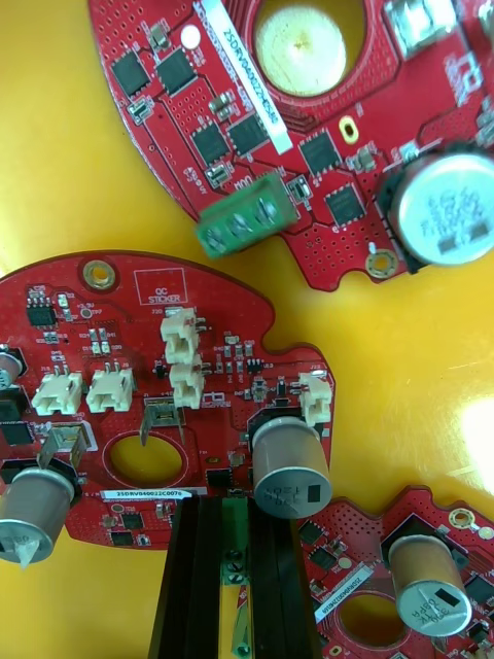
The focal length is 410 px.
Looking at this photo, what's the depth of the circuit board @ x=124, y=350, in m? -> ~0.085 m.
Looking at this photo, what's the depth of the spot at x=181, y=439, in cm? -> ~9.5 cm.
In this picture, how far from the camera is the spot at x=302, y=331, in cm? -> ~9.3 cm.
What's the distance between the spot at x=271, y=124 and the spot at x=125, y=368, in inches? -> ~2.2 in.
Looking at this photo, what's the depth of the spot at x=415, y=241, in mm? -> ~61 mm.
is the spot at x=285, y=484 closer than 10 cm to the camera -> Yep.
